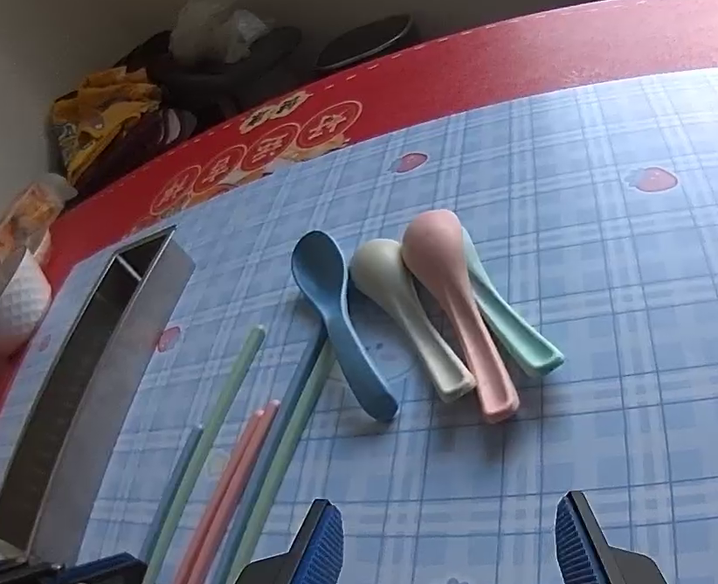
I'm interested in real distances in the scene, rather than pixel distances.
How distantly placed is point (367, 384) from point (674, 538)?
0.150 metres

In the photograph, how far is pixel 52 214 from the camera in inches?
35.66

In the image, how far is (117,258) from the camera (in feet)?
1.545

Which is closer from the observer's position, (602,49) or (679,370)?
(679,370)

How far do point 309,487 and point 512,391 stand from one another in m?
0.107

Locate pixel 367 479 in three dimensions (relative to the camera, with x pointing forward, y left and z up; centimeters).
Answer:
(23.2, -0.3, -8.3)

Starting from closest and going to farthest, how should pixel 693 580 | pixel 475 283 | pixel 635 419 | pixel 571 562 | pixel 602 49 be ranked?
1. pixel 571 562
2. pixel 693 580
3. pixel 635 419
4. pixel 475 283
5. pixel 602 49

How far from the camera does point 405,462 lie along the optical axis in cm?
22.8

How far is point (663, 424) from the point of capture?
18.1cm

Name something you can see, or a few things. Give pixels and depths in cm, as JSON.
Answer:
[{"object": "green spoon", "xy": [512, 320], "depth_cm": 24.5}]

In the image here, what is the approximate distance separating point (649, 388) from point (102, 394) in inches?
13.28

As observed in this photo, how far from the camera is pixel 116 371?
360 millimetres

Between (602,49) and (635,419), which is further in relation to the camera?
(602,49)

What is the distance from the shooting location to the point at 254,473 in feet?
0.870

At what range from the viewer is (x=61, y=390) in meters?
0.398

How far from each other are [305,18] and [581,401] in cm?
129.1

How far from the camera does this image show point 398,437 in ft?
0.785

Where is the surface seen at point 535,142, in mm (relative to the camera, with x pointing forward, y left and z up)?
(345, -115, 105)
